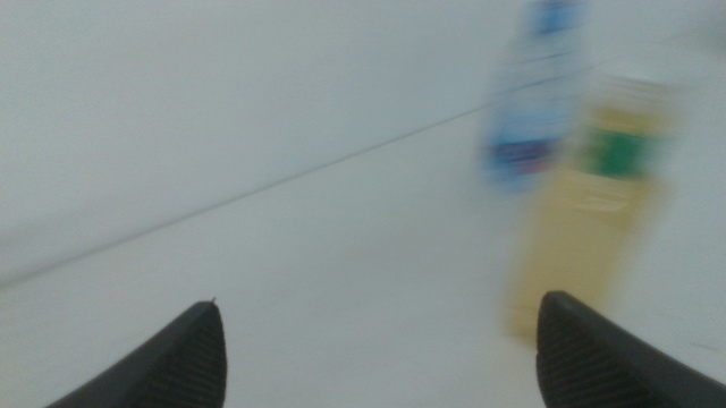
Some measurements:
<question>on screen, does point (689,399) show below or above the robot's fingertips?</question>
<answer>below</answer>
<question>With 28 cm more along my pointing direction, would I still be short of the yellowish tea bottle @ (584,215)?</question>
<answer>no</answer>
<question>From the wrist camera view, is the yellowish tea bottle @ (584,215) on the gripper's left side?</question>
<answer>no</answer>
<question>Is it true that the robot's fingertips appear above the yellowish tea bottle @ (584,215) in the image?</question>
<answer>no</answer>
